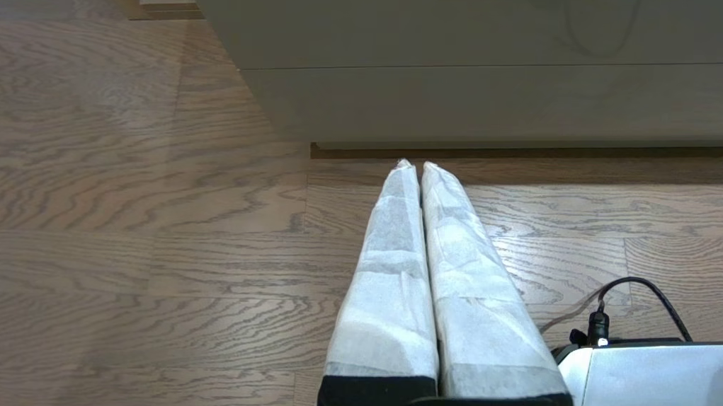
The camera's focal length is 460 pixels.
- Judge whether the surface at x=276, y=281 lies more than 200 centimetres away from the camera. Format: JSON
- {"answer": false}
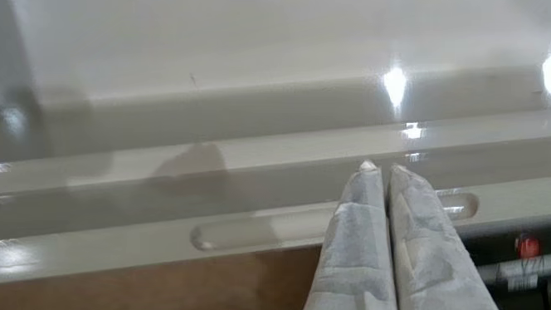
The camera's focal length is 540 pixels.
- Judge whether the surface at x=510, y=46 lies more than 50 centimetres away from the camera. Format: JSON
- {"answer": false}
